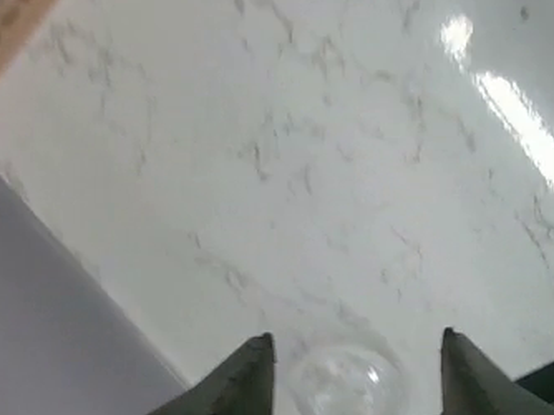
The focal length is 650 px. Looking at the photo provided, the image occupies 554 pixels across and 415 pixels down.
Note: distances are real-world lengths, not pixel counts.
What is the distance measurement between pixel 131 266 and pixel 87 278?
0.158 ft

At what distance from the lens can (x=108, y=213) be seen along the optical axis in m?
0.456

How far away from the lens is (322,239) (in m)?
0.403

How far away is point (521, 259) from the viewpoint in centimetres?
36.0

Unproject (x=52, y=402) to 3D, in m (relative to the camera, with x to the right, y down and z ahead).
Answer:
(-0.156, 0.137, 0.468)

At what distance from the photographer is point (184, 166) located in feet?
1.379

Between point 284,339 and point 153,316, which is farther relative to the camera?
point 153,316

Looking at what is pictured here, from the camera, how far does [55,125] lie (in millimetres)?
444

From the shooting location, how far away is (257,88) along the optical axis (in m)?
0.382

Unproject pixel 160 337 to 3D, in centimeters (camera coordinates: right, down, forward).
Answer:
(-8.4, 9.6, 48.3)

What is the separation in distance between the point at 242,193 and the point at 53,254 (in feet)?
0.564

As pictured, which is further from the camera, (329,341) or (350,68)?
(329,341)

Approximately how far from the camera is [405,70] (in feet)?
1.138

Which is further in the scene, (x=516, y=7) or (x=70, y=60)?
(x=70, y=60)

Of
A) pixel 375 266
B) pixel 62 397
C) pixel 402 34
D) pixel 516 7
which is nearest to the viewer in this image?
pixel 516 7

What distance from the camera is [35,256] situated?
508 mm

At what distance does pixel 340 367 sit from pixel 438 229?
0.125 meters

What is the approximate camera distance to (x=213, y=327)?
18.15 inches

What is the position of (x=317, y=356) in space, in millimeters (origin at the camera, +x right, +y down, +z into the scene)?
(28, 101, 439)

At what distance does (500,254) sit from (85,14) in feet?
0.918

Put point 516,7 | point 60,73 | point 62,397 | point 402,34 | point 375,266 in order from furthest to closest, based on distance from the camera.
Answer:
point 62,397
point 60,73
point 375,266
point 402,34
point 516,7

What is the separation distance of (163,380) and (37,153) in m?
0.190

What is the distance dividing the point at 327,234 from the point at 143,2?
0.170m
